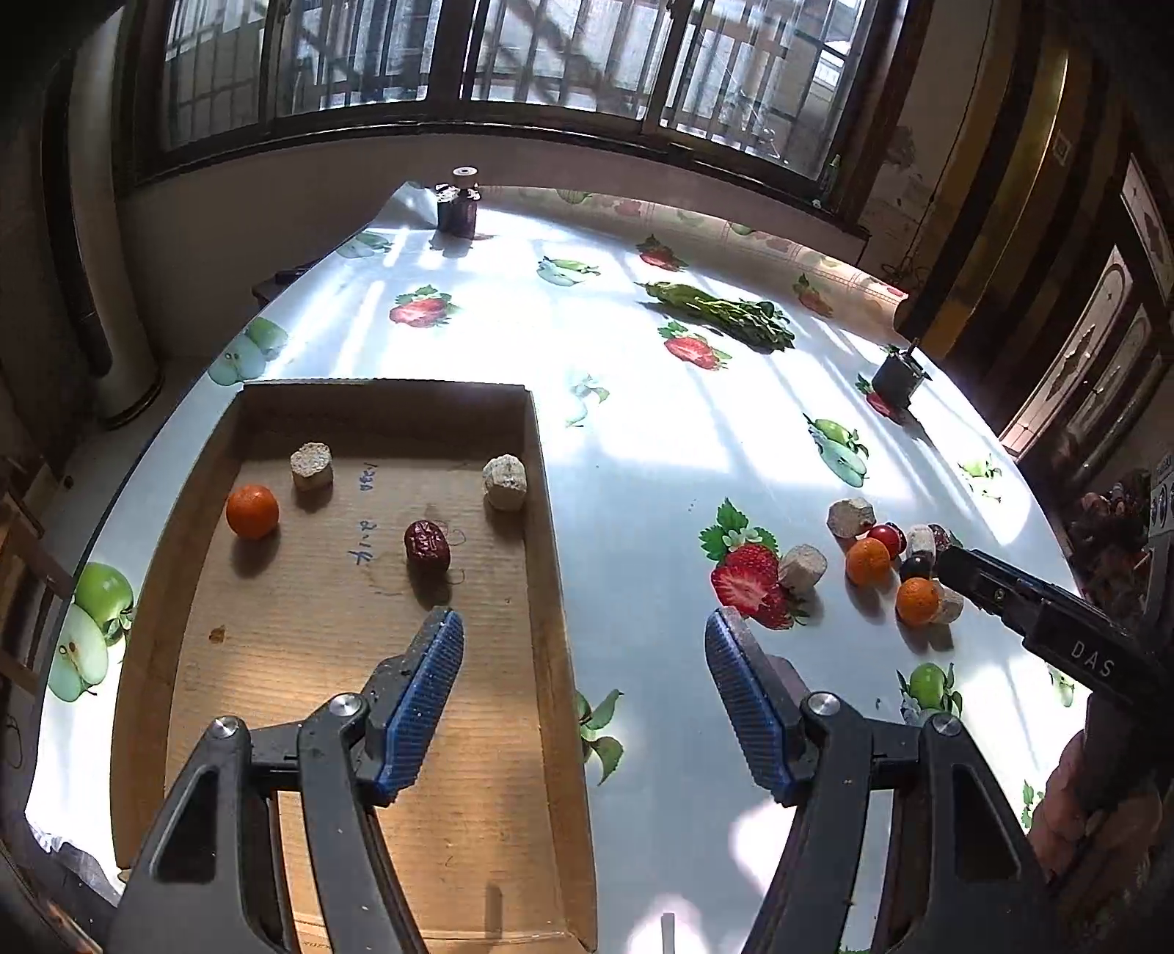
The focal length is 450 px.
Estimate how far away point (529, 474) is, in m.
0.248
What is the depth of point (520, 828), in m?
0.149
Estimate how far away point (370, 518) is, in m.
0.230
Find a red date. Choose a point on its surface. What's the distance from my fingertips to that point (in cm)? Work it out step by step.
Where the fingertips would meet: at (584, 611), depth ≈ 13.1 cm
Red date: at (425, 544), depth ≈ 20.8 cm
Forward = object depth - fingertip depth = 20.8 - 13.1 = 7.7 cm
Right of the fingertips ≈ -7.7 cm
Down from the fingertips ≈ -1.0 cm
Straight-line distance = sqrt(forward^2 + right^2 + down^2) = sqrt(7.7^2 + (-7.7)^2 + (-1.0)^2) = 10.9 cm
